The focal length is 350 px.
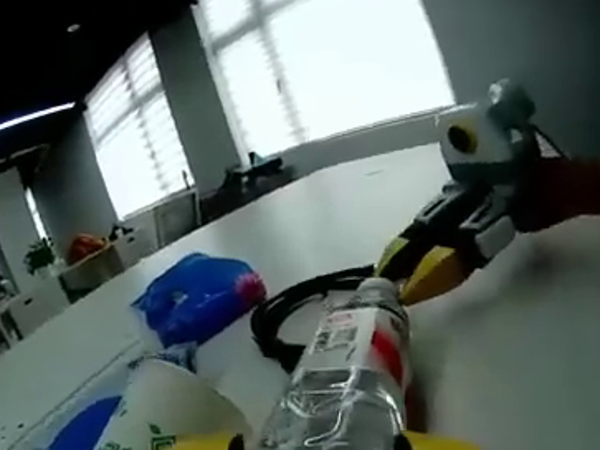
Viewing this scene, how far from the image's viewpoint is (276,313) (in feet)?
1.074

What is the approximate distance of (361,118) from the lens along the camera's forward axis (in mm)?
2290

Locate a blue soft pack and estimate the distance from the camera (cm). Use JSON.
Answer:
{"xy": [199, 295], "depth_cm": 35.7}

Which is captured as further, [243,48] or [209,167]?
[209,167]

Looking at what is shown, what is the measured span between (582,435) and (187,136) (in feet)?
10.700

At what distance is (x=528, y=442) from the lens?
11.3 cm

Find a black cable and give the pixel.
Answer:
[286,308]

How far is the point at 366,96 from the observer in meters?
2.224

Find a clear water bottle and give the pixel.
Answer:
[338,426]

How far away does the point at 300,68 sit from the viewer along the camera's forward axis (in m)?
2.377

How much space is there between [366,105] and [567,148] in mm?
1328

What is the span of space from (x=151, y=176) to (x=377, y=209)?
343.2cm

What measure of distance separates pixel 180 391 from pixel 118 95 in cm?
418.1

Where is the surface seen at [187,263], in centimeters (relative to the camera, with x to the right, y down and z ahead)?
(-13.1, 4.2, 39.1)

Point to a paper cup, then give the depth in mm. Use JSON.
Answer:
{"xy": [149, 437], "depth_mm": 126}

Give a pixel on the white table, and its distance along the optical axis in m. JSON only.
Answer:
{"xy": [599, 401], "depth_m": 0.110}

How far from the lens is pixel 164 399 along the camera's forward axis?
5.63 inches

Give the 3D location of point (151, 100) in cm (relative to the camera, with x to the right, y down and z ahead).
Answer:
(-151.0, -129.5, 318.5)

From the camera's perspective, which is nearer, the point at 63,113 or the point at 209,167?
the point at 209,167

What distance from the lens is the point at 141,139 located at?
3.446m

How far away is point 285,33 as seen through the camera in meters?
2.331

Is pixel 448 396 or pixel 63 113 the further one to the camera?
pixel 63 113
